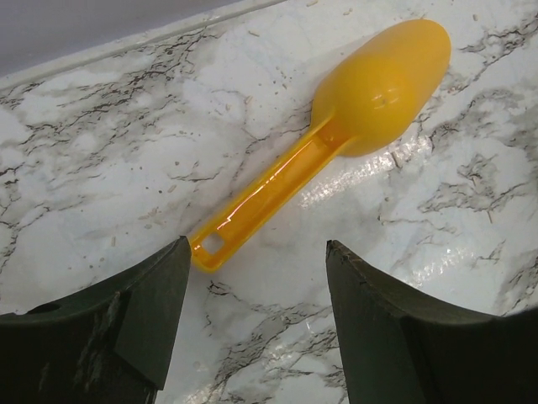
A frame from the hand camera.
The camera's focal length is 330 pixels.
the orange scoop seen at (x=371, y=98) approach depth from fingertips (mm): 83
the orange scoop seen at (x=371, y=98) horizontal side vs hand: right
